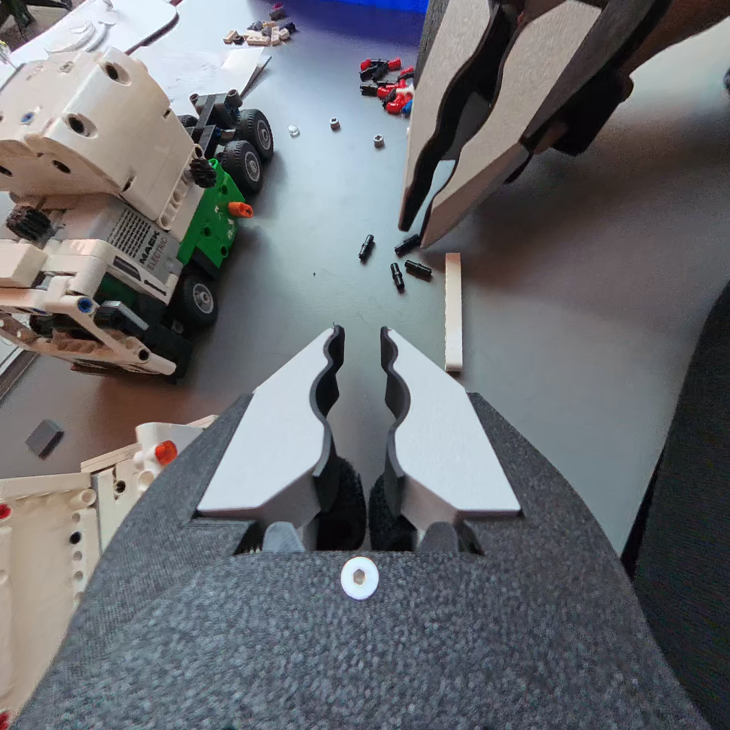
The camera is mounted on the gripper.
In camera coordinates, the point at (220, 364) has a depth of 18.2 cm.
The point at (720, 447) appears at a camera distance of 11.2 cm.
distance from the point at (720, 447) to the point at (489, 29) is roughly 18.7 cm
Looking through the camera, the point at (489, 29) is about 12.7 cm away.
